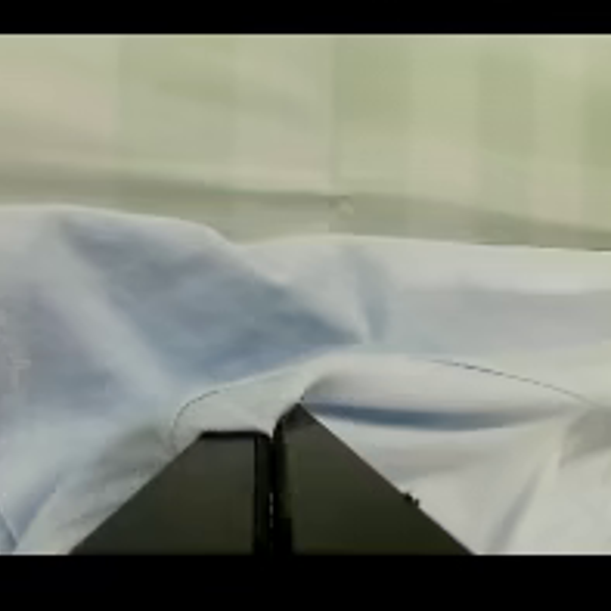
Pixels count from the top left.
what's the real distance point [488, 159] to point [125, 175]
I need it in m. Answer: 0.159 m.
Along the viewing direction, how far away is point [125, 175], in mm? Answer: 205 mm.
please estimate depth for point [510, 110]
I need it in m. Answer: 0.310 m.
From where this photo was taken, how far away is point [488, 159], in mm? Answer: 303 mm.
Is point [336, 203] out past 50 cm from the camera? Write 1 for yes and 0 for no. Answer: 0
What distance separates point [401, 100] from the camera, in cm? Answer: 27.1 cm.
